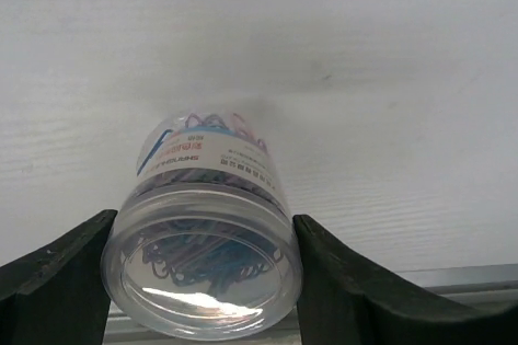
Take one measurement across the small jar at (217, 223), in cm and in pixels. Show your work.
Actual size ~ 5.7 cm
Endpoints: (105, 244), (289, 211)
Apparent size = sqrt((289 - 105)**2 + (244 - 211)**2) = 187 px
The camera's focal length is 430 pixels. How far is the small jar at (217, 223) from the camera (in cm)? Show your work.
Depth = focal length * actual size / apparent size = 430 * 5.7 / 187 = 13.1 cm
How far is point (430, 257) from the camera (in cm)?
24.7
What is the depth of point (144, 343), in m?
0.268
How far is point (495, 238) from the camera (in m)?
0.243
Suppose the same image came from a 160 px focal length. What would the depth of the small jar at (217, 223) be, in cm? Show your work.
Depth = focal length * actual size / apparent size = 160 * 5.7 / 187 = 4.9 cm
